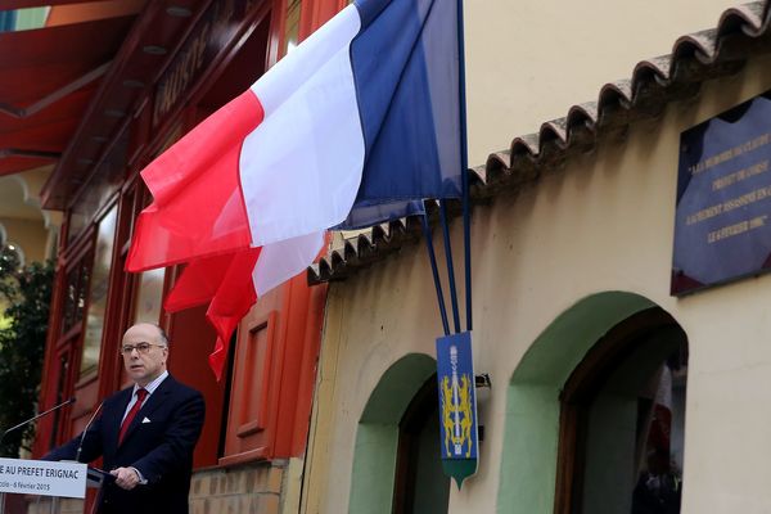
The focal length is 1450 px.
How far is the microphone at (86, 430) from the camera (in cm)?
699.6
